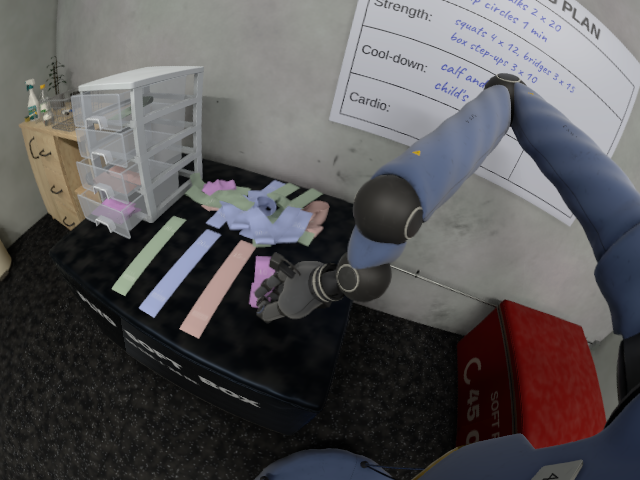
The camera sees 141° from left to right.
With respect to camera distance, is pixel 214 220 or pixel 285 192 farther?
pixel 285 192

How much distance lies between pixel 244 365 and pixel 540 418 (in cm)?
101.6

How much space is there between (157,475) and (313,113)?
1.459m

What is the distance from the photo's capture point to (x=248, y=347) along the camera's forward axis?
0.487m

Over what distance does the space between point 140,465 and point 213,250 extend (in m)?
0.910

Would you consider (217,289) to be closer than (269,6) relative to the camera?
Yes

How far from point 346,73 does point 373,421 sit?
4.343 ft

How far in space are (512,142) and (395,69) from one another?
465 millimetres

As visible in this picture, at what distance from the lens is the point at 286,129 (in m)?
0.900

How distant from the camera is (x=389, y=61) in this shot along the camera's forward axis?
657 mm

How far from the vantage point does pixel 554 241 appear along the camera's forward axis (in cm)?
82.0

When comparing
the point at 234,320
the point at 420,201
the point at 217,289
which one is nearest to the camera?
the point at 420,201

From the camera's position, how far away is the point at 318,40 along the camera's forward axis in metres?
0.672

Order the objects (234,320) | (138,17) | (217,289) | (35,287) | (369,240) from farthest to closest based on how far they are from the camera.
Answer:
(35,287) → (138,17) → (217,289) → (234,320) → (369,240)

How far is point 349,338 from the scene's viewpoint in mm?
1205

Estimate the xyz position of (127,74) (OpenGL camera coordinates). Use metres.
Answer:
(-0.567, 0.488, -0.509)

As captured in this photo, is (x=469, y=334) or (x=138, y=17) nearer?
(x=138, y=17)

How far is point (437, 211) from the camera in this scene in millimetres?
932

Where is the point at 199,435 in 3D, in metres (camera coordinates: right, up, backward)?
(-0.458, -0.743, -0.722)

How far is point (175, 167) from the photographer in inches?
28.11

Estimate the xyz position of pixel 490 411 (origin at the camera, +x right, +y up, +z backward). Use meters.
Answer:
(0.687, -0.691, -0.732)

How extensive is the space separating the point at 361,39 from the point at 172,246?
2.727 ft

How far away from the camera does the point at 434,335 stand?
129.7 centimetres
